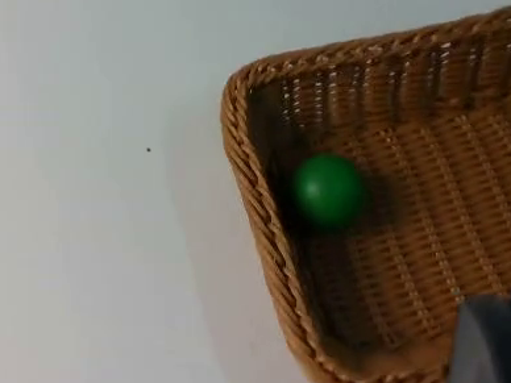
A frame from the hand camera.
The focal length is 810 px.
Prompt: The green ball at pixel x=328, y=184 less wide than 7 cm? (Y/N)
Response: Y

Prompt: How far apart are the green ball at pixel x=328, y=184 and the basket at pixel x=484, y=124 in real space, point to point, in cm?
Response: 12.7 cm

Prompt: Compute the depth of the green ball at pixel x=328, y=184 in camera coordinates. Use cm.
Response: 44.9 cm

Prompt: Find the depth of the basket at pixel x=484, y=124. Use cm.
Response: 51.0 cm

